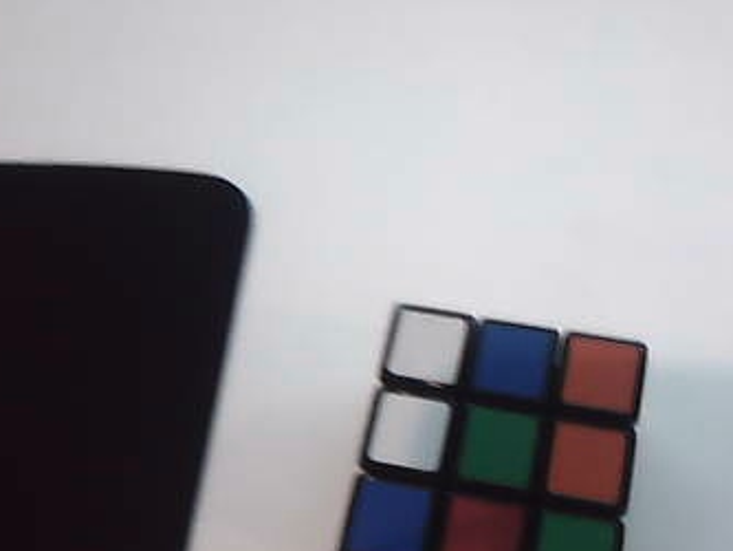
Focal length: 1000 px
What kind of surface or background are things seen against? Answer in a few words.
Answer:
A plain, whitish surface
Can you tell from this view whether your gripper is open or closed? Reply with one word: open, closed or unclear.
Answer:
Unclear
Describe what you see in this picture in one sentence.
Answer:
A scrambled puzzle cube with white, blue, orange, green and red squares is partly in view on a pale surface, with a dark, round-cornered object at the left edge.
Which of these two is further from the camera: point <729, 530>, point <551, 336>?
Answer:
Point <729, 530>.
